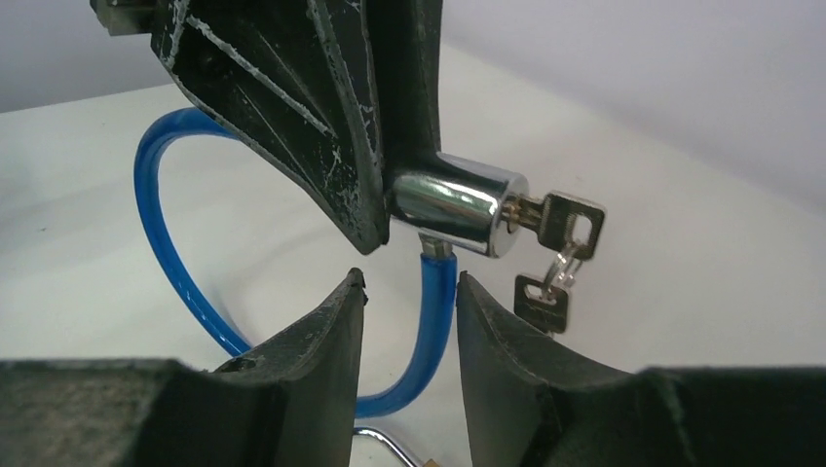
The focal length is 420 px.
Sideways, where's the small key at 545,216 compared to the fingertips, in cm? Right by 3.6 centimetres
